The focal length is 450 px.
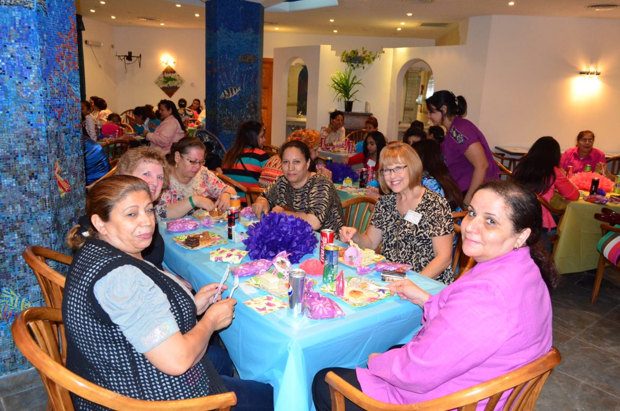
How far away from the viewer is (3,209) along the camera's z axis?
7.98 ft

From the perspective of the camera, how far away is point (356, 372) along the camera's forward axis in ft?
5.92

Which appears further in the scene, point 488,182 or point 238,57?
point 238,57

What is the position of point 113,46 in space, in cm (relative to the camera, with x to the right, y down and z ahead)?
(-579, -466, 1329)

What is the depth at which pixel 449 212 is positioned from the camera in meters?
2.63

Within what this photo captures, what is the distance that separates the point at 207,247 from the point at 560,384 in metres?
2.43

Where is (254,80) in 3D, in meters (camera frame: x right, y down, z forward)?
(-0.90, -2.02, 7.32)

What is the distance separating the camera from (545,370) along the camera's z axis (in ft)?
4.39

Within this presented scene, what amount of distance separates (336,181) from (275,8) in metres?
5.47

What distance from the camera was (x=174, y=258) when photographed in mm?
2652

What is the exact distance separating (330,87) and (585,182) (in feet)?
22.7

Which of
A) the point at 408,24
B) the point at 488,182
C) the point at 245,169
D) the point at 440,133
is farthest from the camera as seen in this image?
the point at 408,24

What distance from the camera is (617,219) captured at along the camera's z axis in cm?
370

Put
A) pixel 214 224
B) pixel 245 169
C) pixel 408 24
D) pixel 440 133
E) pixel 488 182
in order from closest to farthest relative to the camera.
pixel 488 182 < pixel 214 224 < pixel 245 169 < pixel 440 133 < pixel 408 24

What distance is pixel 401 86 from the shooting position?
11.1 m

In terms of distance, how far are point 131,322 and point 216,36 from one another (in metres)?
6.36

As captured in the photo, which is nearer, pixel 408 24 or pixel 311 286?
pixel 311 286

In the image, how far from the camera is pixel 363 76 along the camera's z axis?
11.0m

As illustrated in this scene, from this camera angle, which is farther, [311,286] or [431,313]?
[311,286]

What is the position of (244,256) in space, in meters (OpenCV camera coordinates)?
(-0.36, 0.28, 2.48)

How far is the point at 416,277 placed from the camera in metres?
2.32

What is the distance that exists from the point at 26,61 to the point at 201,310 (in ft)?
5.29

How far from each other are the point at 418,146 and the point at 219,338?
2085mm
